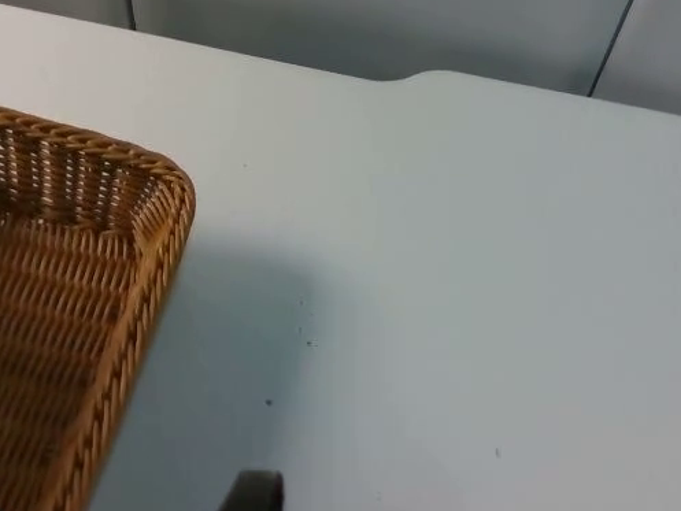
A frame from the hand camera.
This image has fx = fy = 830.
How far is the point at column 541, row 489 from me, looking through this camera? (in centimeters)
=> 48.4
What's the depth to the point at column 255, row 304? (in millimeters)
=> 536
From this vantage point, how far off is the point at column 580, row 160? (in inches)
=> 26.1
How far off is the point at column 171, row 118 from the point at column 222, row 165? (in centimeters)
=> 5.9
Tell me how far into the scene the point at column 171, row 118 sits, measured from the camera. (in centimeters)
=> 63.0
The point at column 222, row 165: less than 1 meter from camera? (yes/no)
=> yes
